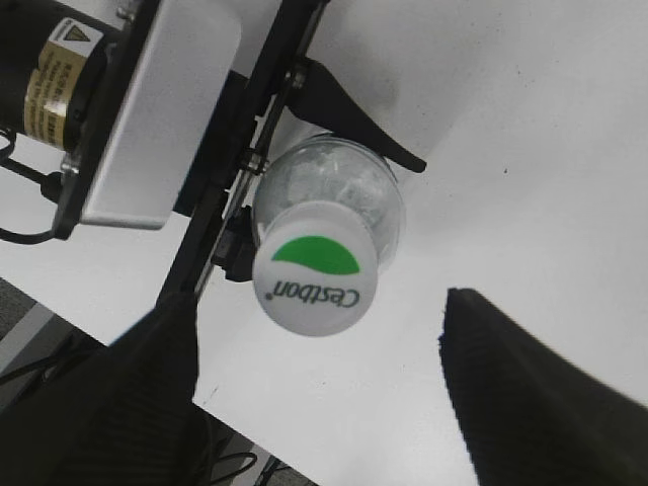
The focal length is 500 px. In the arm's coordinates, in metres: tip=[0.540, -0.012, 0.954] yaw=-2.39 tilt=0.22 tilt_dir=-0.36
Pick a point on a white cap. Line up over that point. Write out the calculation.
White cap: at (316, 263)
Where the gripper would land: (322, 327)
Offset right in the image: about -0.001 m
Offset up in the image: about 0.016 m
Image right, in the arm's axes = (cos(yaw), sin(yaw)) = (cos(-2.39), sin(-2.39)) = (-0.731, -0.683)
Image up, in the arm's axes = (-sin(yaw), cos(yaw)) = (0.683, -0.731)
Move = offset right * image right + offset up * image up = -0.001 * (-0.731, -0.683) + 0.016 * (0.683, -0.731) = (0.012, -0.011) m
Goal = tip + move = (0.540, -0.012) + (0.012, -0.011) = (0.552, -0.023) m
Distance to move = sqrt(0.012^2 + (-0.011)^2) = 0.016 m
Already lined up (within 0.02 m)? 0.016 < 0.02, so yes
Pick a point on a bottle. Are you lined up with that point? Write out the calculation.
Bottle: at (329, 210)
Where the gripper would land: (322, 327)
Offset right in the image: about 0.001 m
Offset up in the image: about 0.027 m
Image right, in the arm's axes = (cos(yaw), sin(yaw)) = (cos(-2.39), sin(-2.39)) = (-0.731, -0.683)
Image up, in the arm's axes = (-sin(yaw), cos(yaw)) = (0.683, -0.731)
Move = offset right * image right + offset up * image up = 0.001 * (-0.731, -0.683) + 0.027 * (0.683, -0.731) = (0.018, -0.020) m
Goal = tip + move = (0.540, -0.012) + (0.018, -0.020) = (0.558, -0.032) m
Distance to move = sqrt(0.018^2 + (-0.020)^2) = 0.027 m
Lined up (within 0.02 m)? 0.027 >= 0.02, so no
